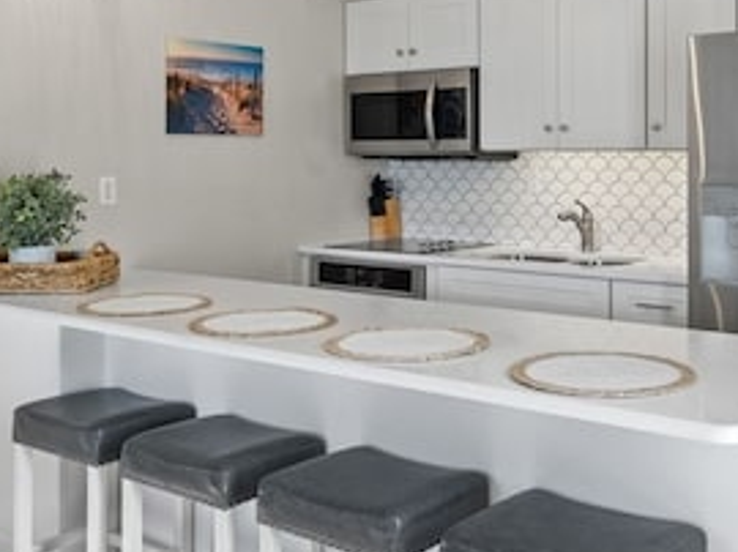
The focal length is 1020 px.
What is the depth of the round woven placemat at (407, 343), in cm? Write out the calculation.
Edges: (324, 345), (488, 345)
Real size: about 37.9 cm
Apparent size = 488 - 324 = 164 px
Distance from the camera = focal length * real size / apparent size = 1020 * 37.9 / 164 = 235.7 cm
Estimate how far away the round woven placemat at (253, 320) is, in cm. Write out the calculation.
Edges: (188, 326), (335, 320)
Real size: about 38.0 cm
Apparent size = sqrt((335 - 188)^2 + (326 - 320)^2) = 147 px
Distance from the camera = focal length * real size / apparent size = 1020 * 38.0 / 147 = 263.7 cm
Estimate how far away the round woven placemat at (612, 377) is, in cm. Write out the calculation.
Edges: (508, 373), (695, 374)
Real size: about 37.6 cm
Apparent size = sqrt((695 - 508)^2 + (374 - 373)^2) = 187 px
Distance from the camera = focal length * real size / apparent size = 1020 * 37.6 / 187 = 205.1 cm
